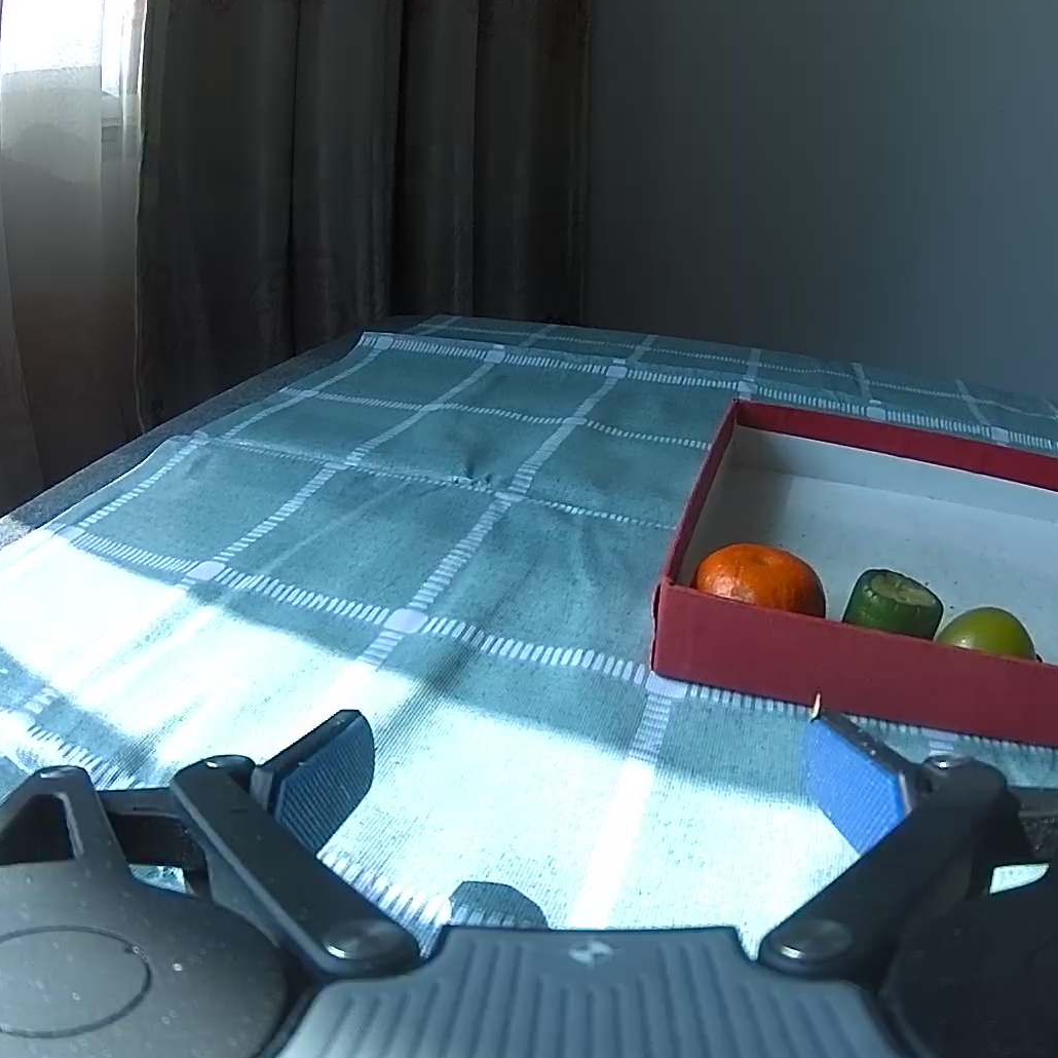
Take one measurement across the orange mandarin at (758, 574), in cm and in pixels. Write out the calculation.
True size ≈ 4.0 cm
Edges: (700, 561), (822, 589)
Size in pixels = √((822 − 700)² + (589 − 561)²) = 125 px
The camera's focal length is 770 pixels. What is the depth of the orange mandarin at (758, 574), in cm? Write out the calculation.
Depth = focal length × true size / size in pixels = 770 × 4.0 / 125 = 24.6 cm
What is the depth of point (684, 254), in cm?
122.0
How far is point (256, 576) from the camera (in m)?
0.271
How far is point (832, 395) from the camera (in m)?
0.496
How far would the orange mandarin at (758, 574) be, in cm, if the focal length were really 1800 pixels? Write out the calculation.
Depth = focal length × true size / size in pixels = 1800 × 4.0 / 125 = 57.6 cm
